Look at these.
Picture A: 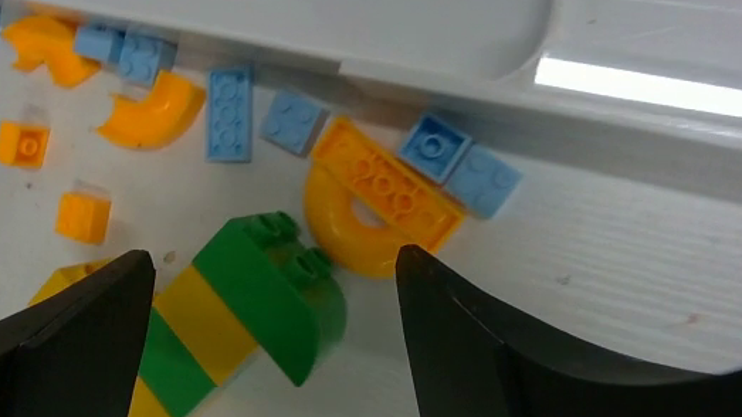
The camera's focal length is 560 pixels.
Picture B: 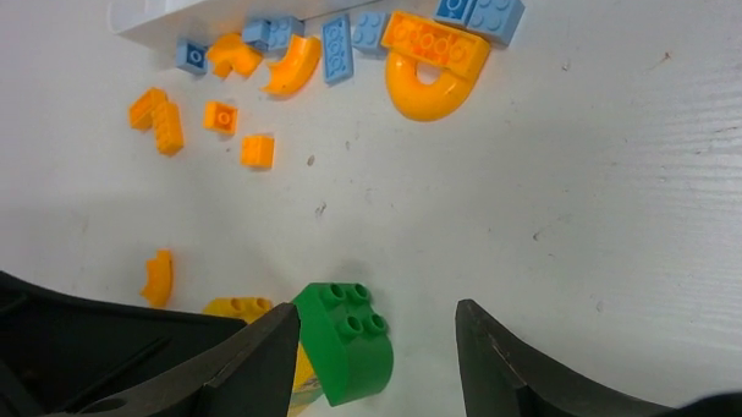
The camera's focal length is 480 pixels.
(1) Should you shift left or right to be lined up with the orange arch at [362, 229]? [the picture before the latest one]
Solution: right
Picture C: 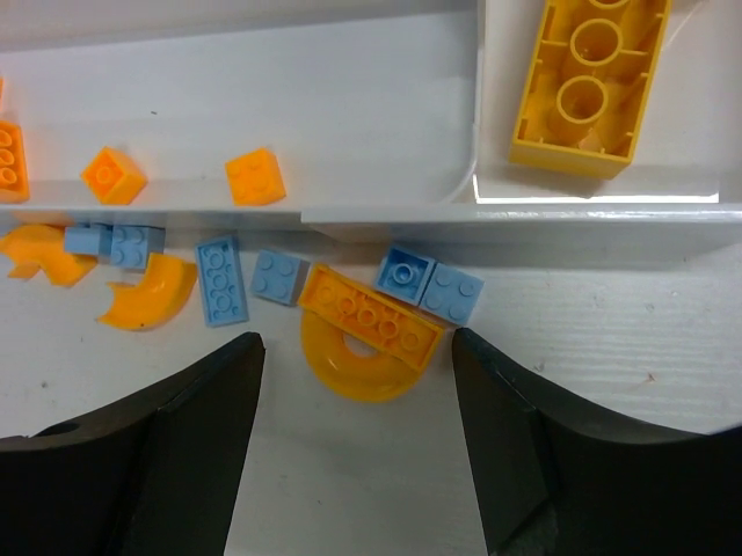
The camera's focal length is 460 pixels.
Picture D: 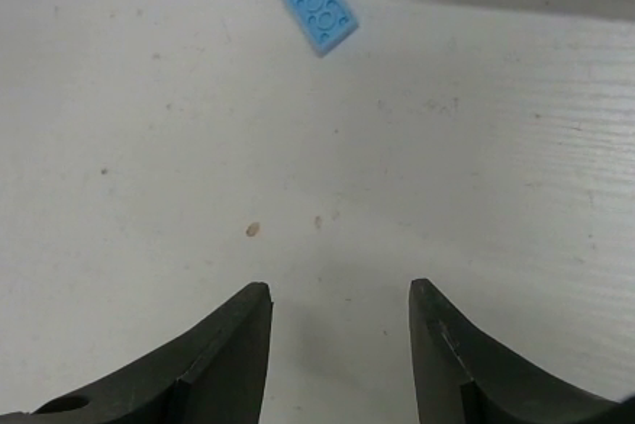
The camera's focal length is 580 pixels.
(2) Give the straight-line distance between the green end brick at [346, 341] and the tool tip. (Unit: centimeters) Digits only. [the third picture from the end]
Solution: 4.9
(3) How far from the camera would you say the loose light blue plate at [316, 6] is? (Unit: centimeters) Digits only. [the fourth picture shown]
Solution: 18.9
